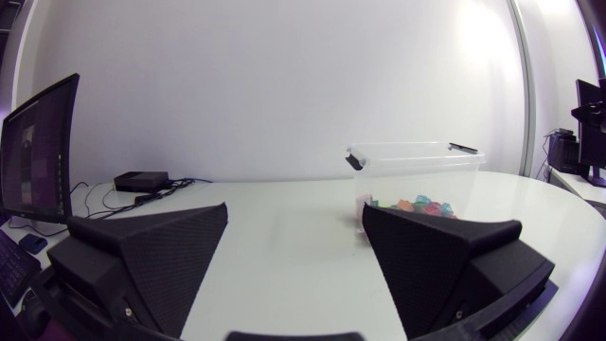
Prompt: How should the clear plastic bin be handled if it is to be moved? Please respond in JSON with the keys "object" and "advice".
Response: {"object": "clear plastic bin", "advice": "Hold it securely by the rim or handles and keep it level so that its contents do not spill."}

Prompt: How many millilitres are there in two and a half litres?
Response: Two and a half litres is equal to 2,500 millilitres.

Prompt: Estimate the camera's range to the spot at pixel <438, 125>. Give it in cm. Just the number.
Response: 76.8

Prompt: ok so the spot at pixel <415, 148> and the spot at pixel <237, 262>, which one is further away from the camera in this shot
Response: spot at pixel <415, 148>

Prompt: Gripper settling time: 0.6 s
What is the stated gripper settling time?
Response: 0.6 s

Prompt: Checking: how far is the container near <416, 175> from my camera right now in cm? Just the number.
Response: 32.9

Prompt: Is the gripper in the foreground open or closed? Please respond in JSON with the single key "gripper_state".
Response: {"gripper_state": "open"}

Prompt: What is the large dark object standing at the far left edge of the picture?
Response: A computer monitor

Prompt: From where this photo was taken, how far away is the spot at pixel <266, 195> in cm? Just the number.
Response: 67.8

